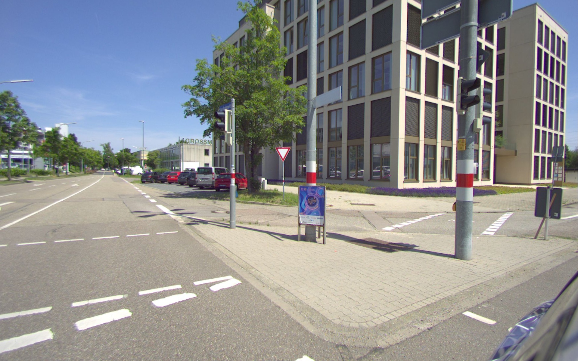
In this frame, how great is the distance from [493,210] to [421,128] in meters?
11.5

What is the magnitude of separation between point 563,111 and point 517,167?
47.2ft

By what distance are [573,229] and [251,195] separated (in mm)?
13686

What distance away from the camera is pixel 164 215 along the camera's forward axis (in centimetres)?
1056

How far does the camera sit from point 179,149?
235ft

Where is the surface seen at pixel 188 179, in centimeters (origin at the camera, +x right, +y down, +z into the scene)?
(-925, 23, 2844)

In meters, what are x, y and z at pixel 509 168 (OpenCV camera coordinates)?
(31.12, -1.14, 41.40)

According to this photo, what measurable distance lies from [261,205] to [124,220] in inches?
265

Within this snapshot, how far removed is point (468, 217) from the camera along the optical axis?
37.4 ft

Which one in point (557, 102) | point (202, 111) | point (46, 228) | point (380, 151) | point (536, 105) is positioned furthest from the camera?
point (557, 102)

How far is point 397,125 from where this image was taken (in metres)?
23.1

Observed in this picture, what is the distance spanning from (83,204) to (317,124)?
78.8ft

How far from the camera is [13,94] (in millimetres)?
30904

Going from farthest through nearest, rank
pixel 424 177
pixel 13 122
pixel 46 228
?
1. pixel 13 122
2. pixel 424 177
3. pixel 46 228

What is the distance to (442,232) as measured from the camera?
822 cm

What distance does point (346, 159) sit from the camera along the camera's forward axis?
1090 inches

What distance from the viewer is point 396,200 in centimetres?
1719

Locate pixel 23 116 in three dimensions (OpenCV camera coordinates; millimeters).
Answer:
(-27190, -6068, 31028)

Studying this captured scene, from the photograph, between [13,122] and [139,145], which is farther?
[139,145]

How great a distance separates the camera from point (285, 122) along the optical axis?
53.9 feet

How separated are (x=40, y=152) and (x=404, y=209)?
181ft

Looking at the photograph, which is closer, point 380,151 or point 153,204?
point 153,204

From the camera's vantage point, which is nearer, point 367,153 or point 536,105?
point 367,153
